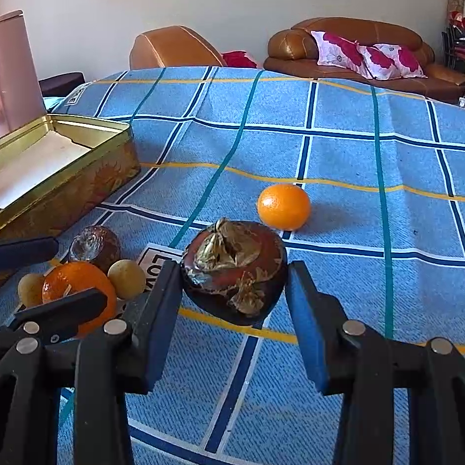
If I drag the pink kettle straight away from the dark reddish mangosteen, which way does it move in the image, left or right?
left
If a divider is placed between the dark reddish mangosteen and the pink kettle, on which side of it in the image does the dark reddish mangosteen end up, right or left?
right
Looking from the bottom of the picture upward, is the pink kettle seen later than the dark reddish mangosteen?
yes
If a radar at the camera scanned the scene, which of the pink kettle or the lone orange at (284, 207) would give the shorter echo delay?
the lone orange
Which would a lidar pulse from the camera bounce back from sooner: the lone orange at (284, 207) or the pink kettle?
the lone orange
